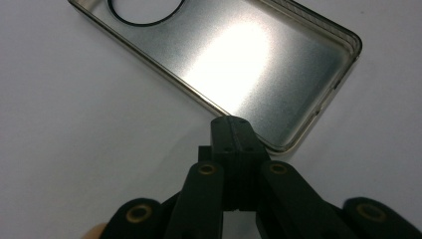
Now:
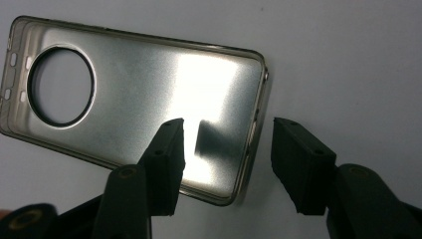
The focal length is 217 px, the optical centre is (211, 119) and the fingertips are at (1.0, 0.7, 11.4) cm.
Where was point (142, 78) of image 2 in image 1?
[232, 16]
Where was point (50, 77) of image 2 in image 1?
out of view
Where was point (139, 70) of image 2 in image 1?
[232, 9]
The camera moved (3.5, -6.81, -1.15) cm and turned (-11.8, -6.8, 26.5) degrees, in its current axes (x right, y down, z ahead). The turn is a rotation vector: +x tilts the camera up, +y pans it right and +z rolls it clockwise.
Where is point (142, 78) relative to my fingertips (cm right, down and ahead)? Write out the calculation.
In image 1: (232, 16)
Lens distortion: small
With the camera's turn undone = (232, 16) rotated by (11.8, 6.8, -26.5) degrees = (195, -50)
Shift in y = -50 − 78 = -128 px
Pixels from centre = -50 − 119 = -169 px
Depth = (focal length × move down − pixels from centre × move ahead) / shift = (217 × (-6.81) − (-169) × (-1.15)) / (-128) = (-1477.77 − 194.35) / (-128) = -1672.12 / (-128) = 13.1 cm
Right of the camera = (x − centre x) × depth / focal length = (142 − 211) × 13.1 / 217 = -4.2 cm
Down from the camera = (y − centre y) × depth / focal length = (78 − 119) × 13.1 / 217 = -2.5 cm
From the fingertips = (right, down, depth) − fingertips = (-4.2, -2.5, 13.1) − (1.0, 0.7, 11.4) = (-5.2, -3.2, 1.7) cm
Between the fingers? no
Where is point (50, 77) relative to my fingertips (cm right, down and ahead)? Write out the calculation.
In image 1: out of view, so can't triangulate
Depth by eye ≈ 15.2 cm
Right of the camera = (x − centre x) × depth / focal length = (50 − 211) × 15.2 / 217 = -11.3 cm
Down from the camera = (y − centre y) × depth / focal length = (77 − 119) × 15.2 / 217 = -2.9 cm
From the fingertips = (right, down, depth) − fingertips = (-11.3, -2.9, 15.2) − (1.0, 0.7, 11.4) = (-12.3, -3.6, 3.8) cm
Between the fingers? no
